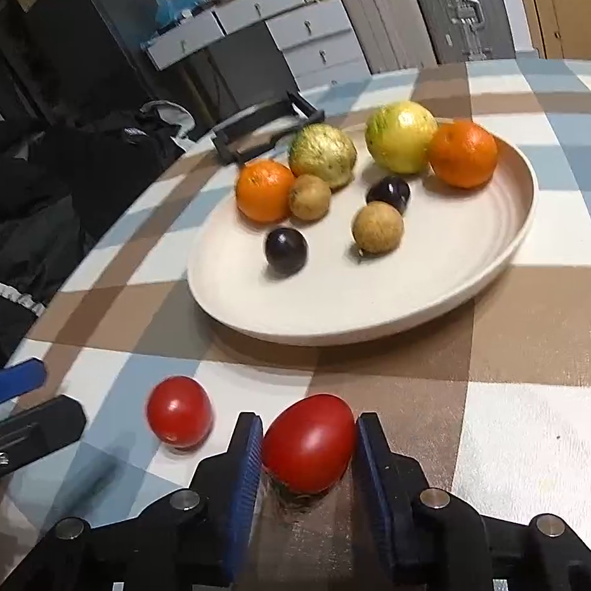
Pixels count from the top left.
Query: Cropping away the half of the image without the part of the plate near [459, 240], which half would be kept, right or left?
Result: Right
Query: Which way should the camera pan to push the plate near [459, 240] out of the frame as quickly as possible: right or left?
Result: Left
